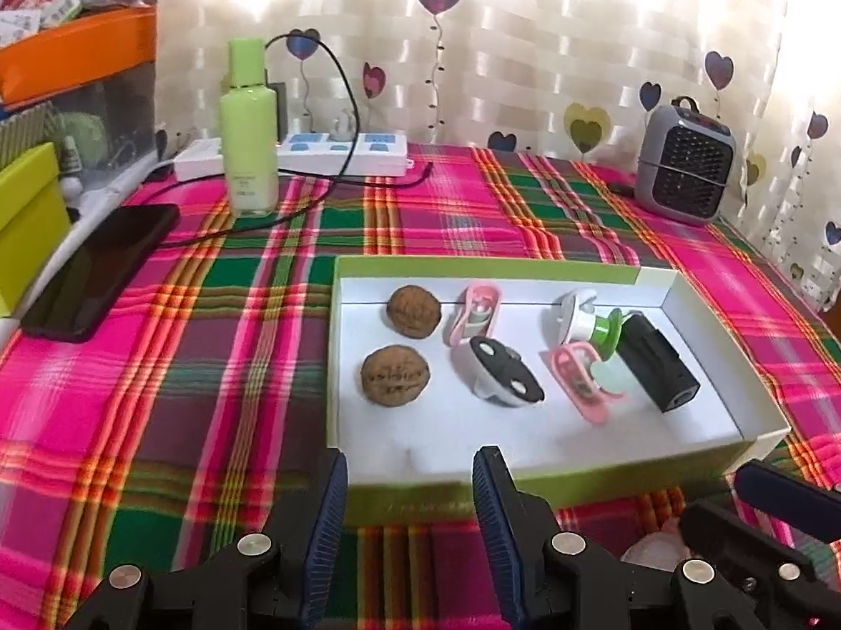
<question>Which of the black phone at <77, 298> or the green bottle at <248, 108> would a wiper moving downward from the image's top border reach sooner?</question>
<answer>The green bottle.</answer>
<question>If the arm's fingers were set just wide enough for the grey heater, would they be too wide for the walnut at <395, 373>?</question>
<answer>Yes.</answer>
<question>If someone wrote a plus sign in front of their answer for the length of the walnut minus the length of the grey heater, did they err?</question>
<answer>Yes.</answer>
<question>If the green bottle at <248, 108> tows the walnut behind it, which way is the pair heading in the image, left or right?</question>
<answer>Left.</answer>
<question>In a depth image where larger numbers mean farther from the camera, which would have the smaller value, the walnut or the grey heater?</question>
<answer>The walnut.</answer>
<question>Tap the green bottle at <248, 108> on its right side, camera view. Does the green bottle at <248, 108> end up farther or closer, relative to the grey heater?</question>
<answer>Farther.</answer>
